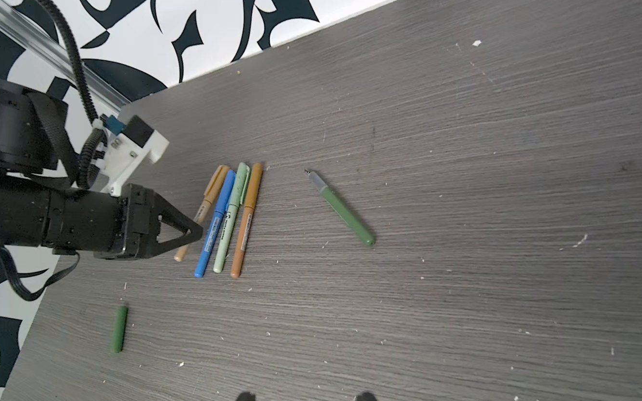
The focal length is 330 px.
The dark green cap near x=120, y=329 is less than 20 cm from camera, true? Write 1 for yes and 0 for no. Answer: 0
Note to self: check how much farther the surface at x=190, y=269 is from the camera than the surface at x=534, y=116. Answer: around 11.8 cm
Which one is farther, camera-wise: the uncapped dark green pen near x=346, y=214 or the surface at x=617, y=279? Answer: the uncapped dark green pen near x=346, y=214
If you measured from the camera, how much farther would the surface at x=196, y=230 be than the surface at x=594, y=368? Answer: around 19.1 cm
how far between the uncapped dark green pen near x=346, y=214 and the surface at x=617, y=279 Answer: around 20.3 cm
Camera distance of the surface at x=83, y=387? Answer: around 41.2 cm
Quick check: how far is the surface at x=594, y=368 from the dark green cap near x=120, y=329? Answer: around 49.4 cm
